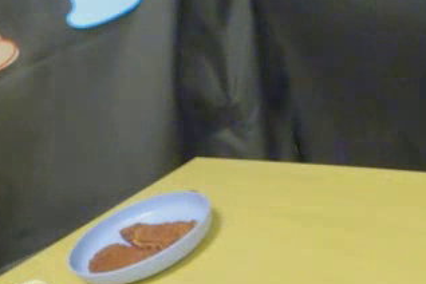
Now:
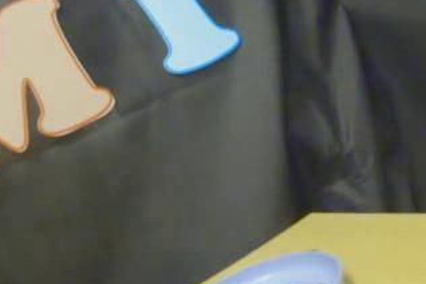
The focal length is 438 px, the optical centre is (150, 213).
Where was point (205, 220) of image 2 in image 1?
[98, 164]
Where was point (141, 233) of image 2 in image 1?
[38, 176]
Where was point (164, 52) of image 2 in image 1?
[68, 8]
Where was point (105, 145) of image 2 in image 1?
[7, 93]
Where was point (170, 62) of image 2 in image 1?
[73, 17]
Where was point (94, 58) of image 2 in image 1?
[2, 13]
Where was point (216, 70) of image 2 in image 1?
[115, 25]
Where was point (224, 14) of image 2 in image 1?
out of view
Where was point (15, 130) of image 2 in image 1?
out of view
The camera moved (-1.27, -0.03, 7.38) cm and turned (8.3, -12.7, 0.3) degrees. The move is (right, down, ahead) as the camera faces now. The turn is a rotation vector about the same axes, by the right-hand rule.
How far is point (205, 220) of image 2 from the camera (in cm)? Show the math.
Same point in image 1: (98, 164)
Lens distortion: too large to triangulate
Depth by eye ≈ 81.7 cm
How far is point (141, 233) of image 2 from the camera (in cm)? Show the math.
Same point in image 1: (38, 176)
Lens distortion: too large to triangulate
Depth by eye ≈ 80.9 cm
